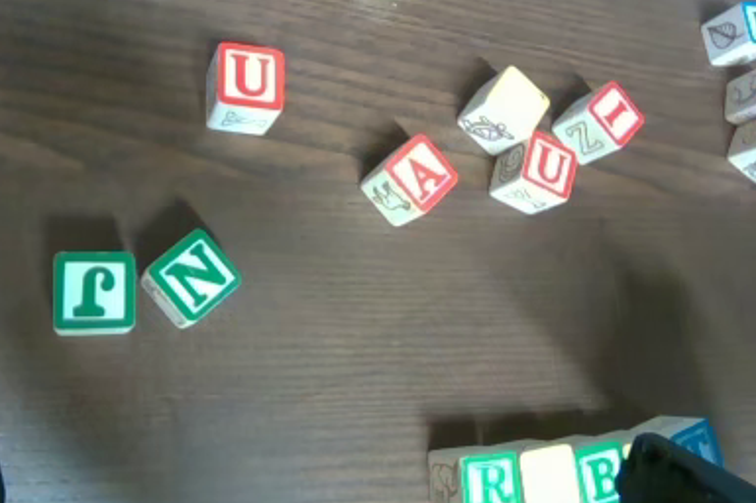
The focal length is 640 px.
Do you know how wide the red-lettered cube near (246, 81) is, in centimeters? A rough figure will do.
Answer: Approximately 3 cm.
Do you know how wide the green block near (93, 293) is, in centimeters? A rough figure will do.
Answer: Approximately 3 cm.
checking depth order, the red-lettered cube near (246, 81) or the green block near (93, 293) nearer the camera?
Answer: The green block, I think.
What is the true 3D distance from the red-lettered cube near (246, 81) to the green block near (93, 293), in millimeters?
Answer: My estimate is 115 mm.
